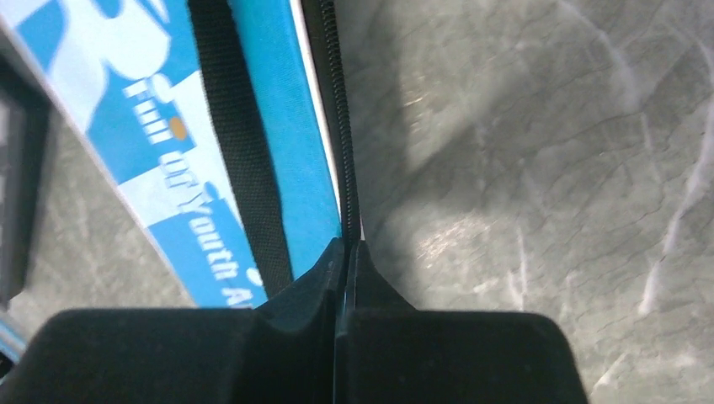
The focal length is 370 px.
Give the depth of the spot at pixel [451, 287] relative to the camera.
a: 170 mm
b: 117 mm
a
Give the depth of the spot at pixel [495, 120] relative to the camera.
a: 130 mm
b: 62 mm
a
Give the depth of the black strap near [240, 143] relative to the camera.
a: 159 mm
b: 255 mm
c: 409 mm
a
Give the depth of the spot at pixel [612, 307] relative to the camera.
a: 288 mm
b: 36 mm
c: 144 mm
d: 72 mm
c
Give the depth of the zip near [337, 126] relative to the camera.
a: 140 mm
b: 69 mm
a
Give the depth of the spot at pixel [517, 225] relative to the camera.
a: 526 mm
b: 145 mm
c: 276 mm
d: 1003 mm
b
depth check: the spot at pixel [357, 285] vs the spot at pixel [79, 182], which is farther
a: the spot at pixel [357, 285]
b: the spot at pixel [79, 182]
b
